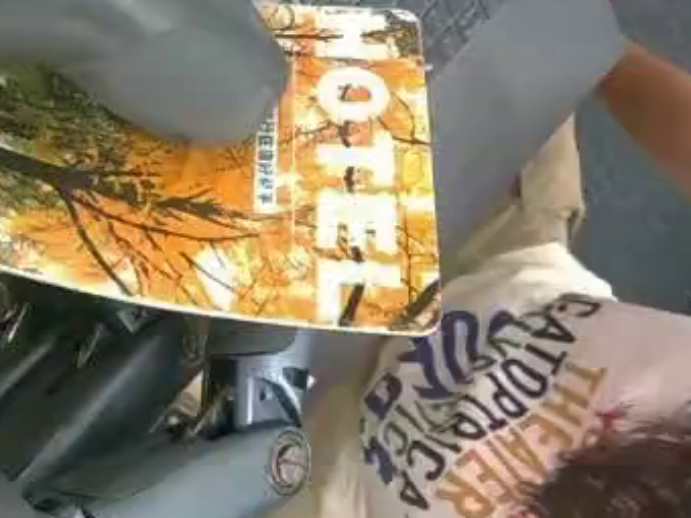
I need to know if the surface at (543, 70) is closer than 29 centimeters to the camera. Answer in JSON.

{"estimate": false}

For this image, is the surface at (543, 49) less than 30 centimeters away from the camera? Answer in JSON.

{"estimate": false}

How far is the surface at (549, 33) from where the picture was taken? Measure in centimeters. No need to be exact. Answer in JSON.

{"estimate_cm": 57}

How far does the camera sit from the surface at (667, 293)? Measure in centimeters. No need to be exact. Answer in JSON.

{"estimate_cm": 221}

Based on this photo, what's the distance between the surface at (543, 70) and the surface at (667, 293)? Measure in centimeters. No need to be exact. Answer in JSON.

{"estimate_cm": 176}

